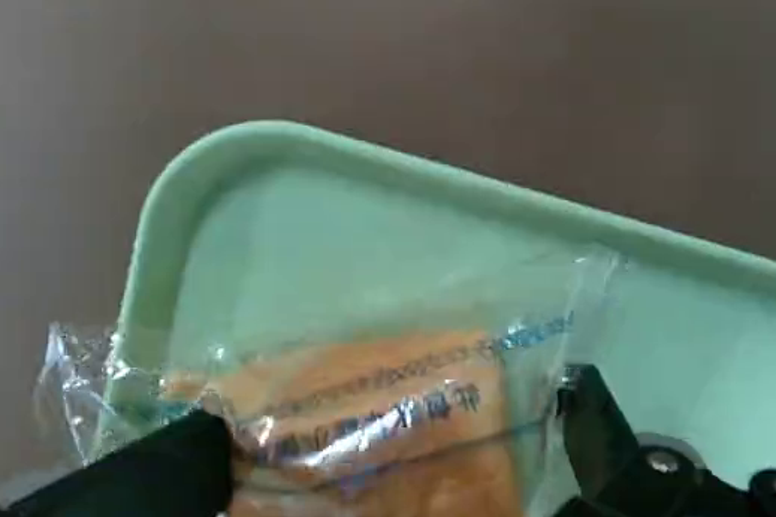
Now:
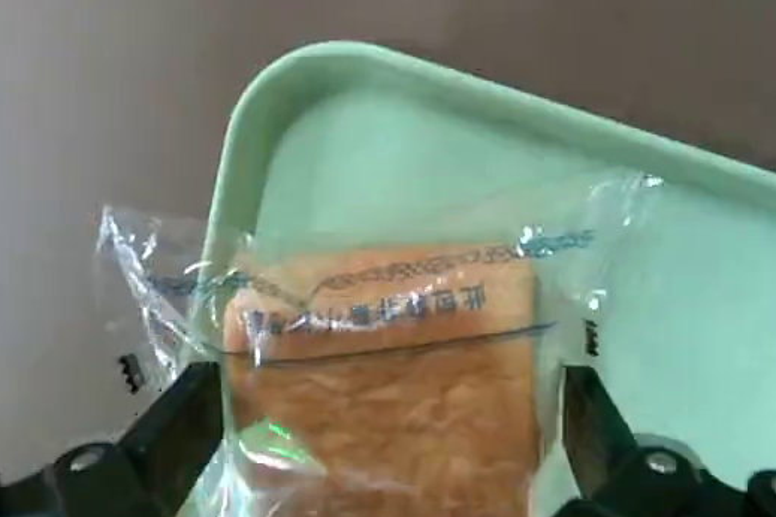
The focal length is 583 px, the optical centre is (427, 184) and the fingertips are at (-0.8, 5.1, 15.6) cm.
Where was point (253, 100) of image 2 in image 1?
[171, 184]
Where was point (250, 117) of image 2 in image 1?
[167, 202]
